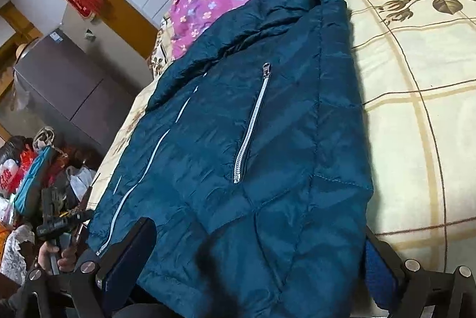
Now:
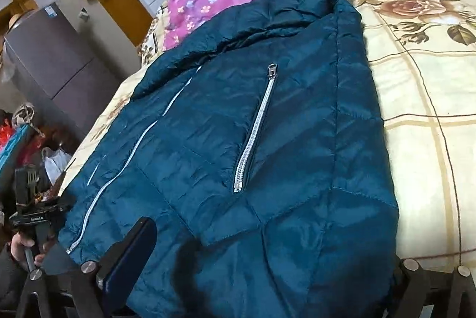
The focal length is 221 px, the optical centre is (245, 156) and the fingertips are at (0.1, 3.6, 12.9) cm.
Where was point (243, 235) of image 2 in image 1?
[239, 220]
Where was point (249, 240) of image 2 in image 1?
[243, 223]
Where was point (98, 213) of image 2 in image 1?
[123, 217]
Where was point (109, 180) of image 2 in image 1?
[131, 187]
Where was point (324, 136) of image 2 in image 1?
[308, 128]
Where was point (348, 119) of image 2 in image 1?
[329, 109]
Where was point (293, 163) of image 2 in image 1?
[282, 153]
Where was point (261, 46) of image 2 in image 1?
[256, 47]
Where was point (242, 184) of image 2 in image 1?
[240, 176]
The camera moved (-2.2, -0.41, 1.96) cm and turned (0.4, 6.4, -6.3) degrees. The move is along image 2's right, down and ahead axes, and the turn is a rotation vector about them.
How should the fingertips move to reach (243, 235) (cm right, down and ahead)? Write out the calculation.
Match in image 1: (239, 220)
Lens distortion: small
Corrected for the turn = (239, 220) rotated by (-0.4, -6.4, 6.3) degrees = (207, 220)
Parallax in x = 207 - 243 = -36 px
Pixels from centre = 207 - 245 = -38 px
Depth = (focal length * move right - pixels from centre * move ahead) / parallax = (221 * (-2.2) - (-38) * 1.96) / (-36) = (-486.2 - (-74.48)) / (-36) = -411.72 / (-36) = 11.4 cm
Right of the camera: about -0.1 cm
Down from the camera: about 4.3 cm
Offset = (right, down, depth) - fingertips = (-0.1, 4.3, 11.4) - (0.1, 3.6, 12.9) = (-0.2, 0.7, -1.5) cm
Would the fingertips close on that exact spot? yes
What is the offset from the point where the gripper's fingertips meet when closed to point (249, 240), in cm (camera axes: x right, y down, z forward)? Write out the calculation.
Match in image 1: (243, 223)
Lens distortion: small
Corrected for the turn = (243, 223) rotated by (-0.4, -6.4, 6.3) degrees = (211, 223)
Parallax in x = 211 - 249 = -38 px
Pixels from centre = 211 - 245 = -34 px
Depth = (focal length * move right - pixels from centre * move ahead) / parallax = (221 * (-2.2) - (-34) * 1.96) / (-38) = (-486.2 - (-66.64)) / (-38) = -419.56 / (-38) = 11.0 cm
Right of the camera: about 0.2 cm
Down from the camera: about 4.4 cm
Offset = (right, down, depth) - fingertips = (0.2, 4.4, 11.0) - (0.1, 3.6, 12.9) = (0.1, 0.8, -1.9) cm
Would the fingertips close on that exact spot? yes
